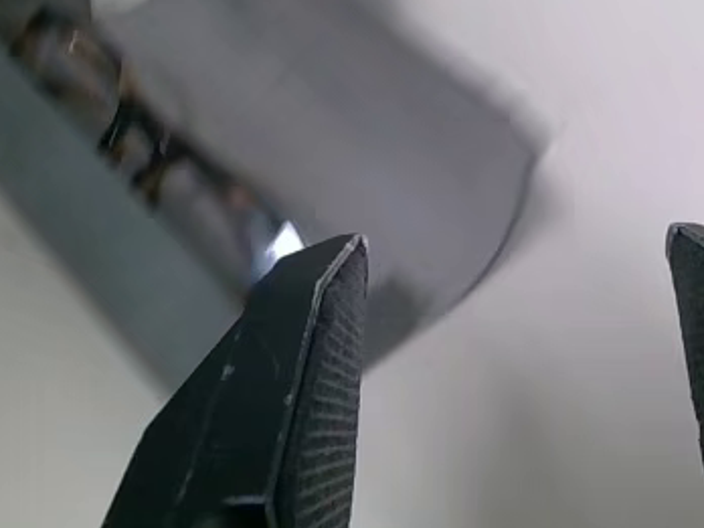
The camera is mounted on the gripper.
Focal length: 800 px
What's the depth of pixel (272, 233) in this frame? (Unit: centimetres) 21.4
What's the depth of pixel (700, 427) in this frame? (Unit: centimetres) 8.8
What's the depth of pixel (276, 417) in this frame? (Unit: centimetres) 6.6
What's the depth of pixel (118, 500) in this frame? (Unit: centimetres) 6.4
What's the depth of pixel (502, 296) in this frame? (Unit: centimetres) 20.6
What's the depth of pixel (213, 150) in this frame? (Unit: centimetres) 23.7
